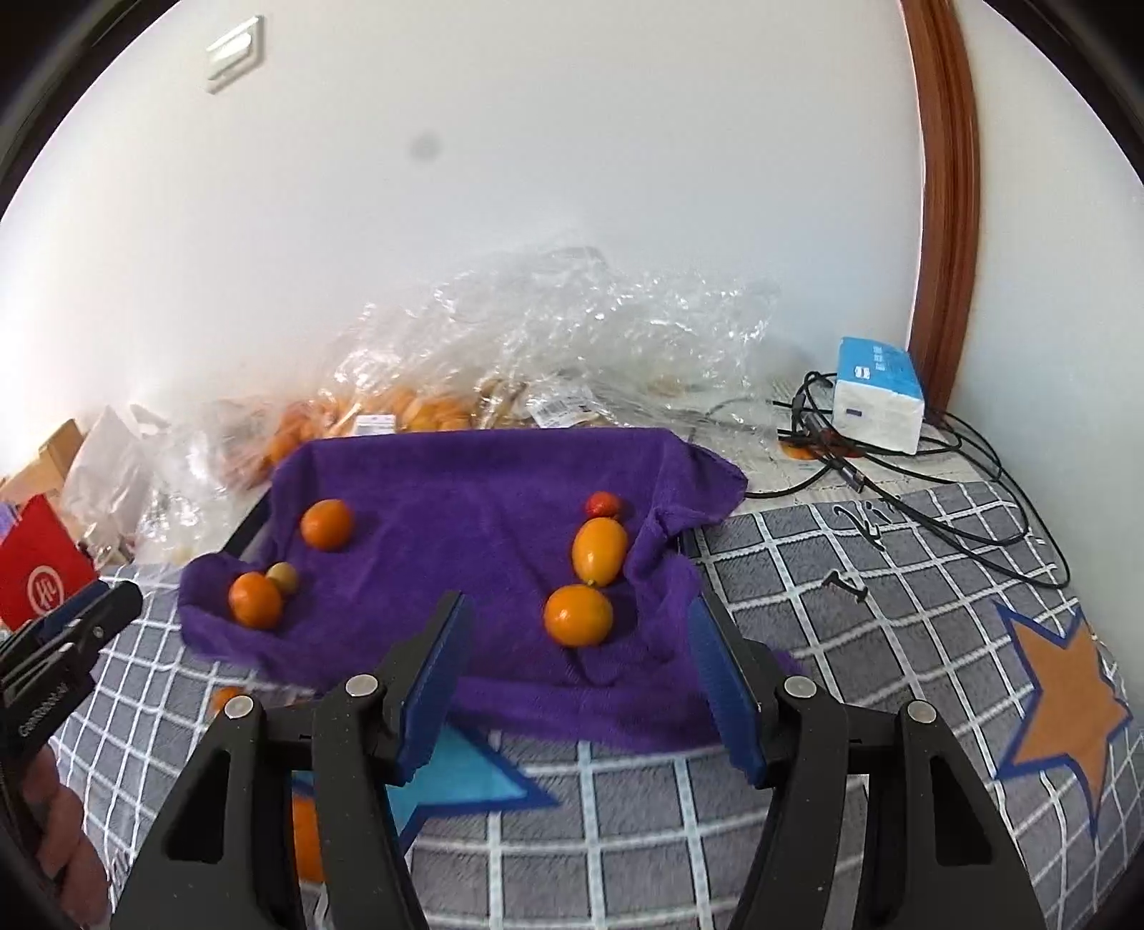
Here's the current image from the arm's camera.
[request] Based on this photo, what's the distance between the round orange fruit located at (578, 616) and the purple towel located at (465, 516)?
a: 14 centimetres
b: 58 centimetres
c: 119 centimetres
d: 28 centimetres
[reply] a
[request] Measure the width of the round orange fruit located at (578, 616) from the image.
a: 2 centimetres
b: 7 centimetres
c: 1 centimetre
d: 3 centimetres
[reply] d
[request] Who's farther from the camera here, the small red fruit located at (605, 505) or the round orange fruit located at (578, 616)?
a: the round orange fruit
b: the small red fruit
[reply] b
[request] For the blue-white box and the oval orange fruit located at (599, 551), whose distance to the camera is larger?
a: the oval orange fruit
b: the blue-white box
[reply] b
